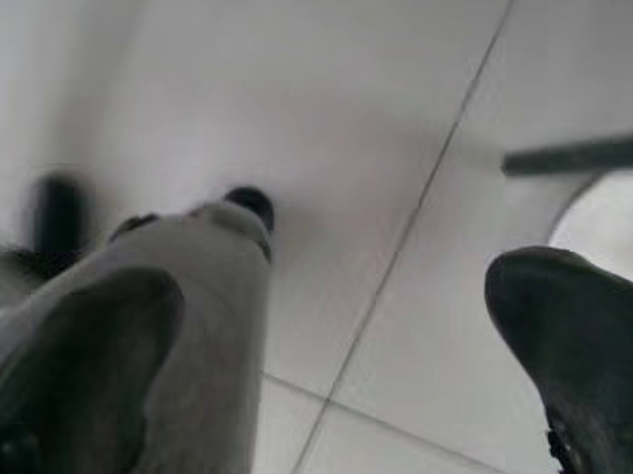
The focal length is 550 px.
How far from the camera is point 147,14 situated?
1.877 ft

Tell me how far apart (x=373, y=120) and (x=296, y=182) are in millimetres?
108

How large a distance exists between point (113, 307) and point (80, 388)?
0.017m

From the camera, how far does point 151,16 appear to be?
1.879 ft

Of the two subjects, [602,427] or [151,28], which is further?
[151,28]

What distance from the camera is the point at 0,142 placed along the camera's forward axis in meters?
0.568

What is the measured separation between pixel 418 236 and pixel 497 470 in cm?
29.8

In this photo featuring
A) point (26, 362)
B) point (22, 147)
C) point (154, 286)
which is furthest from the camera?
point (22, 147)

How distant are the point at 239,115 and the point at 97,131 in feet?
0.502

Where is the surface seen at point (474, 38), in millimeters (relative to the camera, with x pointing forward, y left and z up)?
(592, -170, 215)

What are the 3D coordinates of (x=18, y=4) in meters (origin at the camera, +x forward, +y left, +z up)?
(0.562, 0.320, 0.249)

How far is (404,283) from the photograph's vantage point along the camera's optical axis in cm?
61.9

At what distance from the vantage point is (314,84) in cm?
58.9

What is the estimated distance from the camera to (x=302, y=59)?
23.03 inches

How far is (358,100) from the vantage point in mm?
594

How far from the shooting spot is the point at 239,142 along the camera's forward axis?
586 millimetres

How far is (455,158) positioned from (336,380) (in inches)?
11.11

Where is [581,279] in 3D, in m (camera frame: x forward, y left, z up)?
(0.081, -0.038, -0.006)

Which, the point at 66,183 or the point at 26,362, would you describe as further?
the point at 66,183

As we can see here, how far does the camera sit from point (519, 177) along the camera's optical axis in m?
0.599

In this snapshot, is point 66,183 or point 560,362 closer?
point 560,362

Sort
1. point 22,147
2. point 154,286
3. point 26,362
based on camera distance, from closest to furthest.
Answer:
1. point 26,362
2. point 154,286
3. point 22,147

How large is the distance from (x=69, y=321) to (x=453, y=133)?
57.4cm
